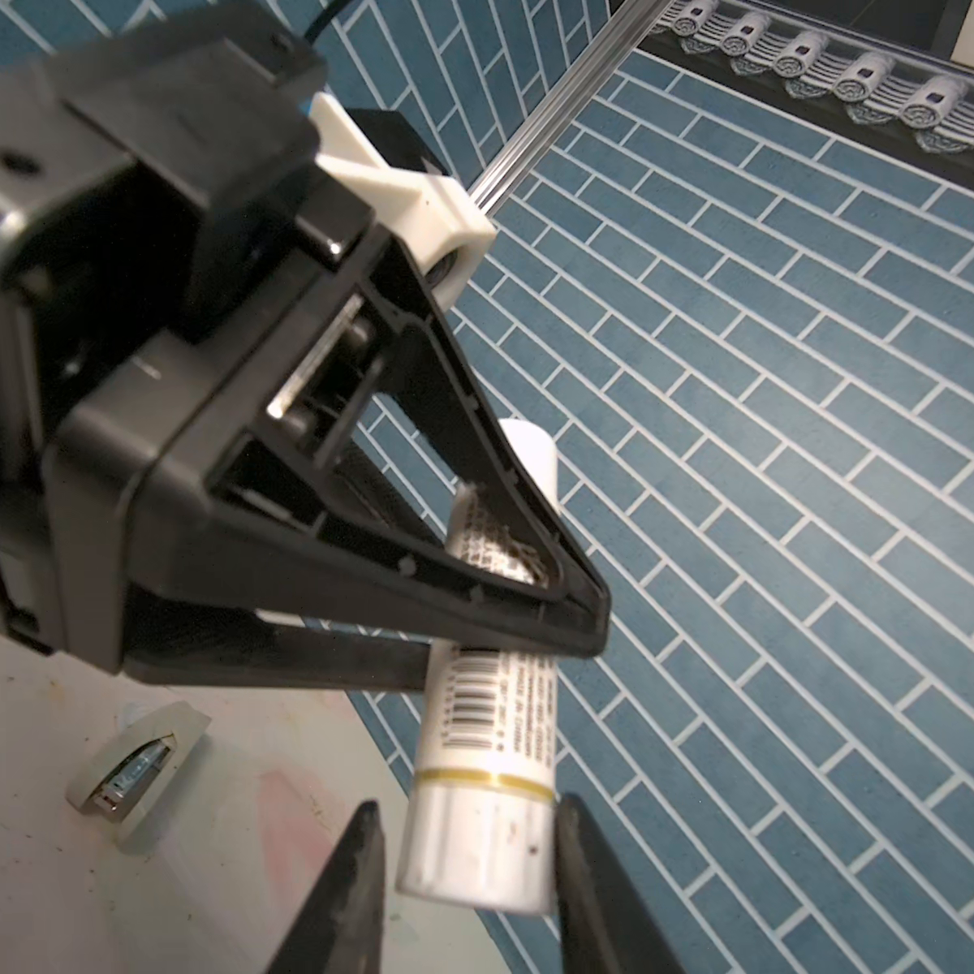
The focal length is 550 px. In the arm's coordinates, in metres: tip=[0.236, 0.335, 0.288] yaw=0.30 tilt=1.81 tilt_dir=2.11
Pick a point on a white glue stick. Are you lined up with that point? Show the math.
White glue stick: at (477, 857)
Going straight down, the gripper lands at: (455, 824)
Gap right in the picture ≈ 0.001 m
Gap up in the picture ≈ -0.010 m
Picture right, in the arm's axes = (cos(yaw), sin(yaw)) = (cos(0.30), sin(0.30)) = (0.955, 0.296)
Picture up, in the arm's axes = (-sin(yaw), cos(yaw)) = (-0.296, 0.955)
Move = gap right * picture right + gap up * picture up = 0.001 * (0.955, 0.296) + (-0.010) * (-0.296, 0.955) = (0.004, -0.009) m
New position = tip + move = (0.236, 0.335) + (0.004, -0.009) = (0.240, 0.326) m
Length of the move = sqrt(0.004^2 + (-0.009)^2) = 0.010 m
Lined up (within 0.02 m)? 0.010 < 0.02, so yes
